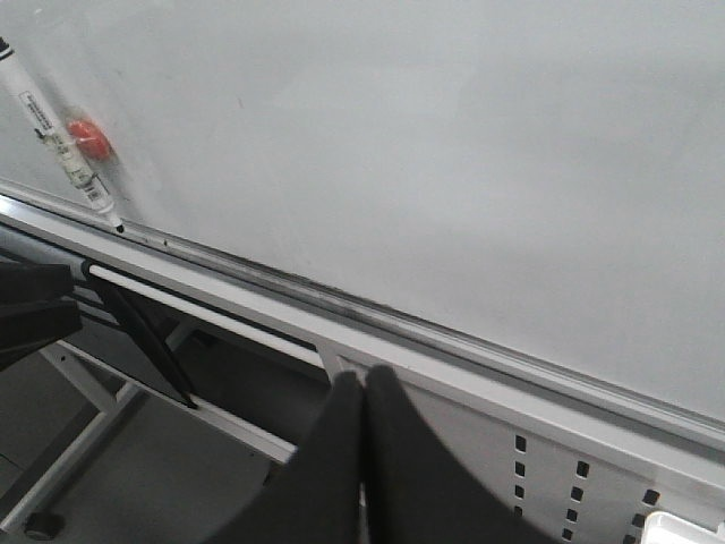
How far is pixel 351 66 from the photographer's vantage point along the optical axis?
20.7cm

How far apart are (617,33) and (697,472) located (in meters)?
0.23

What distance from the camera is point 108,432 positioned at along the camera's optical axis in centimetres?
127.9

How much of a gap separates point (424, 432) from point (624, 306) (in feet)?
0.55

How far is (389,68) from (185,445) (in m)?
1.23

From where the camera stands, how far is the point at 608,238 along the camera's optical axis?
0.665ft

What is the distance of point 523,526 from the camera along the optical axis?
0.06m

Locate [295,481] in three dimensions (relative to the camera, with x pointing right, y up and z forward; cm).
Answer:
(-0.9, -2.9, 7.3)

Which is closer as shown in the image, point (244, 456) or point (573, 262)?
point (573, 262)

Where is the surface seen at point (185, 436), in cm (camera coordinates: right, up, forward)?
(-41.1, -40.0, 126.3)

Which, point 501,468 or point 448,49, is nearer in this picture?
point 448,49

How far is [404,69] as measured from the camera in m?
0.20

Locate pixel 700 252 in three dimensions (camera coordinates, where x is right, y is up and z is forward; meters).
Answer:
(0.112, 0.003, 0.188)

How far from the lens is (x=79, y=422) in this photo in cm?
121.9

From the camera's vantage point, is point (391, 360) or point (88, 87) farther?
point (391, 360)

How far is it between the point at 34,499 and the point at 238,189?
3.841ft

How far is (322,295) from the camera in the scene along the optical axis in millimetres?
341

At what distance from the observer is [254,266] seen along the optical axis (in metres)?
0.36

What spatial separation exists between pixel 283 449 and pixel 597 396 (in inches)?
20.50

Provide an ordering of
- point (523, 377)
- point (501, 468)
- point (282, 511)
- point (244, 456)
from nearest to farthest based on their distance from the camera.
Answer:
point (282, 511) < point (523, 377) < point (501, 468) < point (244, 456)

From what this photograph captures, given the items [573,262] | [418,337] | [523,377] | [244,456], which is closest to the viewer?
[573,262]

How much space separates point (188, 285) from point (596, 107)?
346 mm

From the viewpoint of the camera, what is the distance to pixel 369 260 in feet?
0.95
